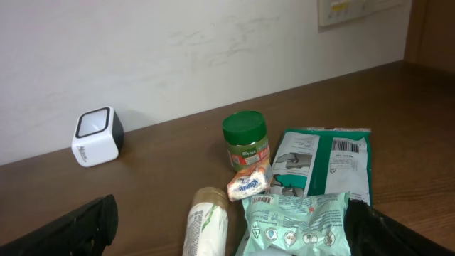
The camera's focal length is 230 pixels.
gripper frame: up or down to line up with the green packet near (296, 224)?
Go down.
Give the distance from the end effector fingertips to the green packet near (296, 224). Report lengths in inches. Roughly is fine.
7 in from the fingertips.
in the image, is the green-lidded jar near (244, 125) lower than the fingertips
No.
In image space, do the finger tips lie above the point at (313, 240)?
Yes.
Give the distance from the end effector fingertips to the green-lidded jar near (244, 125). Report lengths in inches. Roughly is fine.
10 in from the fingertips.
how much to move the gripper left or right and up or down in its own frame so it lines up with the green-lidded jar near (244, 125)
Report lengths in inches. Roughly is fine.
Move 1 in right and 3 in down.
